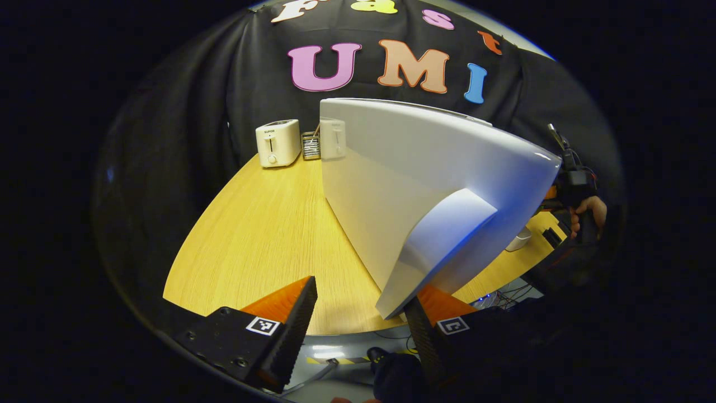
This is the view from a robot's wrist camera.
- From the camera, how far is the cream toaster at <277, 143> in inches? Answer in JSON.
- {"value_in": 19.8}
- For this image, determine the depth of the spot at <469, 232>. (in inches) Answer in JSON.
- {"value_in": 2.4}
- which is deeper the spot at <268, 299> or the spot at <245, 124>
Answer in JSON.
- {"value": "spot at <245, 124>"}
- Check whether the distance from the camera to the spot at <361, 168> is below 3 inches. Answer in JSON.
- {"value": false}
